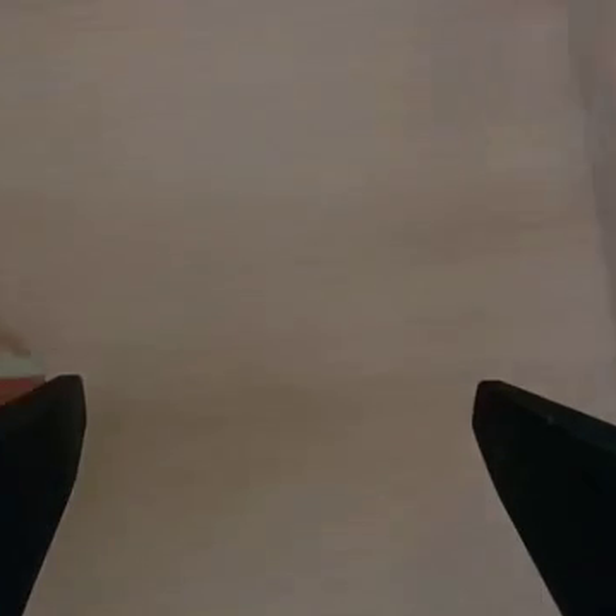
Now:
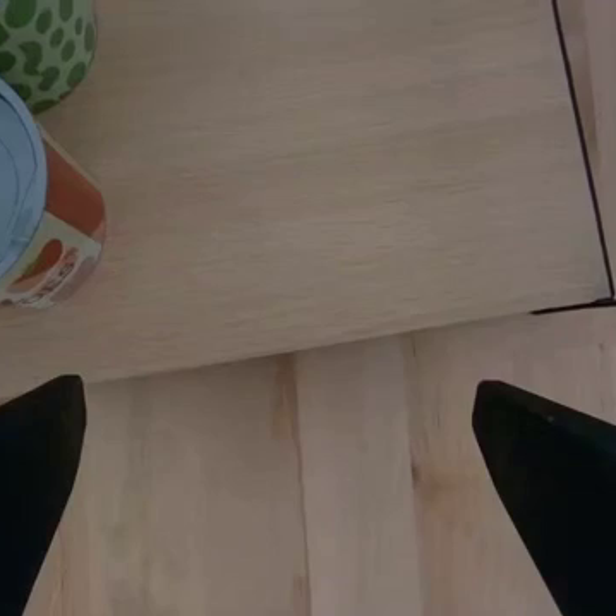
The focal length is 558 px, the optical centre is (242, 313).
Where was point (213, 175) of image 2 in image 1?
[155, 413]
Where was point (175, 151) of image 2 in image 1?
[105, 374]
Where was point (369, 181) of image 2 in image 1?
[366, 437]
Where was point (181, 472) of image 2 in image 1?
out of view
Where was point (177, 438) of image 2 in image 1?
out of view
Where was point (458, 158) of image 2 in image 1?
hidden
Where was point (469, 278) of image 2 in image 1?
[486, 583]
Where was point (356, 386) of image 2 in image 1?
out of view
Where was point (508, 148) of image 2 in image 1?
hidden
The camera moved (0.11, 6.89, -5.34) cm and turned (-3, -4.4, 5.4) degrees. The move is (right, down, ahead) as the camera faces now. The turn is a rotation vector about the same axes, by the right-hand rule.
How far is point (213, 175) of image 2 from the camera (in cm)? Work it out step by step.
Match in image 1: (155, 413)
Lens distortion: small
Without the rotation = (155, 413) rotated by (3, 4.4, -5.4) degrees = (207, 388)
Shift in y = 388 - 175 = 213 px
Pixels from centre = 388 - 313 = 75 px
Depth = (focal length * move down - pixels from centre * move ahead) / shift = (558 * 6.89 - 75 * (-5.34)) / 213 = (3844.62 - (-400.5)) / 213 = 4245.12 / 213 = 19.9 cm
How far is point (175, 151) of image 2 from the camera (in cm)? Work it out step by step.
Match in image 1: (105, 374)
Lens distortion: small
Without the rotation = (105, 374) rotated by (3, 4.4, -5.4) degrees = (155, 354)
Shift in y = 354 - 151 = 203 px
Pixels from centre = 354 - 313 = 41 px
Depth = (focal length * move down - pixels from centre * move ahead) / shift = (558 * 6.89 - 41 * (-5.34)) / 203 = (3844.62 - (-218.94)) / 203 = 4063.56 / 203 = 20.0 cm
